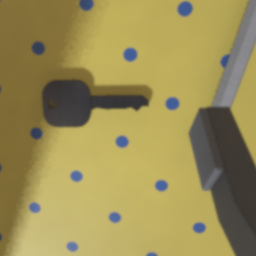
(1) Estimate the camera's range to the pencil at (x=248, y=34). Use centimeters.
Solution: 14.9 cm.
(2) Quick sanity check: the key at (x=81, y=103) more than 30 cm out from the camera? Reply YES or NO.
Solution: NO.
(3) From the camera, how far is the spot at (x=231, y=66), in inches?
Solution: 6.1 in.
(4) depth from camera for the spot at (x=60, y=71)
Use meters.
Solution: 0.160 m.
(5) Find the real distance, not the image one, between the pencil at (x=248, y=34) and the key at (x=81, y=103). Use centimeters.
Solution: 7.9 cm.
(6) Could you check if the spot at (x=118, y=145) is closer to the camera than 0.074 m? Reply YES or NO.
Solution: NO.
